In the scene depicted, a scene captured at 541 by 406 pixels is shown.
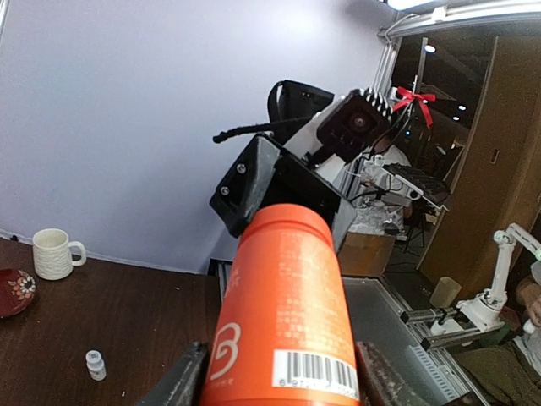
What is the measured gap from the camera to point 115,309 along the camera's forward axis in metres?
0.503

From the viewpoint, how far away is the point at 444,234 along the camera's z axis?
2.632 m

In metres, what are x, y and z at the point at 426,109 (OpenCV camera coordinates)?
(0.297, -0.205, 0.494)

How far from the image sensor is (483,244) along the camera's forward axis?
6.911ft

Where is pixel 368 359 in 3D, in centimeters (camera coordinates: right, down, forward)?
(2.9, 4.7, 7.9)

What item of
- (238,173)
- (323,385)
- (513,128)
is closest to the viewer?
(323,385)

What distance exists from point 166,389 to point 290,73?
0.668m

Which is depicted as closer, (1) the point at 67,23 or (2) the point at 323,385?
(2) the point at 323,385

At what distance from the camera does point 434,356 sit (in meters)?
0.601

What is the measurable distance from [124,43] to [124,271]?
0.540m

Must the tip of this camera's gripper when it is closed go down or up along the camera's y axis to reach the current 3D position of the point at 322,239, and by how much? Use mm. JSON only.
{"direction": "up", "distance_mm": 40}

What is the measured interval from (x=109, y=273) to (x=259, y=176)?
1.979 ft

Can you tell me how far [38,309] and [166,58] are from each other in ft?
1.973

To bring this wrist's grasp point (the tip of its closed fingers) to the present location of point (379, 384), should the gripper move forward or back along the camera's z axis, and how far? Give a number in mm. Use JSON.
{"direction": "back", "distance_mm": 26}

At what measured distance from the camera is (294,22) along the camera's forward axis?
565 millimetres

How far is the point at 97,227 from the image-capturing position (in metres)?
0.652

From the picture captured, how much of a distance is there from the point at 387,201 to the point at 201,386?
79.5 centimetres

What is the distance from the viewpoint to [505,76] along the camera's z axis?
1.897m

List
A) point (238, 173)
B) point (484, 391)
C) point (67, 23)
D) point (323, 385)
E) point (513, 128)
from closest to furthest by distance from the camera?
point (323, 385) < point (238, 173) < point (67, 23) < point (484, 391) < point (513, 128)

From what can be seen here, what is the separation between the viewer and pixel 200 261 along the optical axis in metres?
0.758

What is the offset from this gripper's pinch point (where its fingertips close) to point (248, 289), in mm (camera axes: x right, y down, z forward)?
(-12, -26, 4)

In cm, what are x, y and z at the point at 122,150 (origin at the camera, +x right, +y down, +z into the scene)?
(-37.1, -14.5, 59.9)

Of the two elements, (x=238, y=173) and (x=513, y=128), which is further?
(x=513, y=128)

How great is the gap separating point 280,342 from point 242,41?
64.9cm

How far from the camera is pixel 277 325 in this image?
79 millimetres

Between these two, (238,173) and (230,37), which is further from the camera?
(230,37)

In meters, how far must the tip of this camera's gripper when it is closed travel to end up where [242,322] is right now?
0.024
